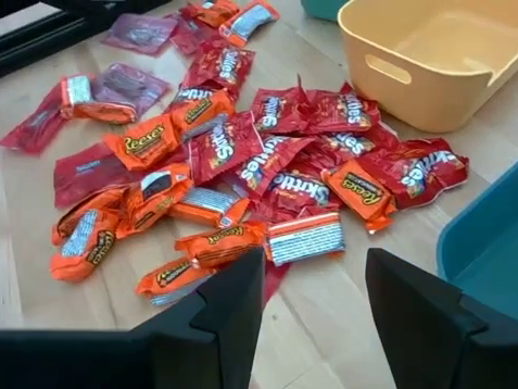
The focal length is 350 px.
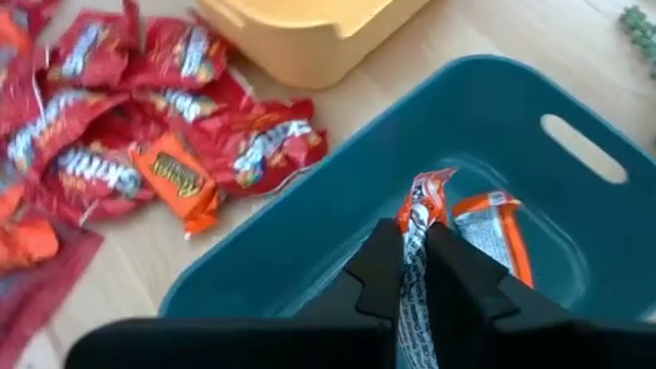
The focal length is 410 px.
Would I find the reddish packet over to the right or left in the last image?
Left

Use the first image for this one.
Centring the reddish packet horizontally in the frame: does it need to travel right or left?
Left

